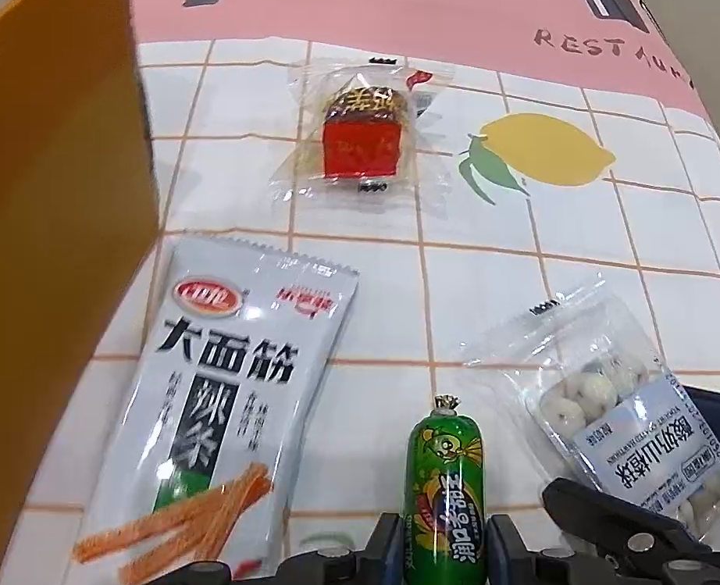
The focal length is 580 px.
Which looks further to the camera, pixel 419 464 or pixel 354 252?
pixel 354 252

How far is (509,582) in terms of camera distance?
0.096m

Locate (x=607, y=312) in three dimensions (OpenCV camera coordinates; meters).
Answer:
(0.094, 0.006, 0.210)

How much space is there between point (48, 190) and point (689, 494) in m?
0.207

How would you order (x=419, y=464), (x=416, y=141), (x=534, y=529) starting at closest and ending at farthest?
(x=419, y=464)
(x=534, y=529)
(x=416, y=141)

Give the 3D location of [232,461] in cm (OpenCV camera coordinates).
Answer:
(-3.7, 4.6, 15.7)

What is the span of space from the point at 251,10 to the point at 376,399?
0.221 metres

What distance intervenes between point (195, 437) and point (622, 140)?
0.789 ft

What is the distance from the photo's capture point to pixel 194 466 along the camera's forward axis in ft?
0.508

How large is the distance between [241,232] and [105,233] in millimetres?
57

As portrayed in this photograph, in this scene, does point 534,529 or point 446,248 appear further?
point 446,248

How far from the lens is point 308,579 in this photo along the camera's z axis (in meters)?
0.087

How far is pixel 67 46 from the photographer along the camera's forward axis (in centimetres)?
11.0

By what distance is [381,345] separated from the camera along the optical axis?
0.192 metres

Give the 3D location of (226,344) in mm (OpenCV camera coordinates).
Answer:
(-40, 15, 174)

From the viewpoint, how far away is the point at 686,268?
23.1 cm

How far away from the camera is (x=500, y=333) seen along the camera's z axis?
20.1cm

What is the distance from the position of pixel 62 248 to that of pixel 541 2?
0.322m

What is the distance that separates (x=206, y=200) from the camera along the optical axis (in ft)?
0.704

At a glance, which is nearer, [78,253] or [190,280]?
[78,253]

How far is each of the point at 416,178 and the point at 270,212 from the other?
2.38 inches

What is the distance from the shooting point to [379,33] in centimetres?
28.5

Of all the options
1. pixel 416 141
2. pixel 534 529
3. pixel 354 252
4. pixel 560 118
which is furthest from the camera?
pixel 560 118
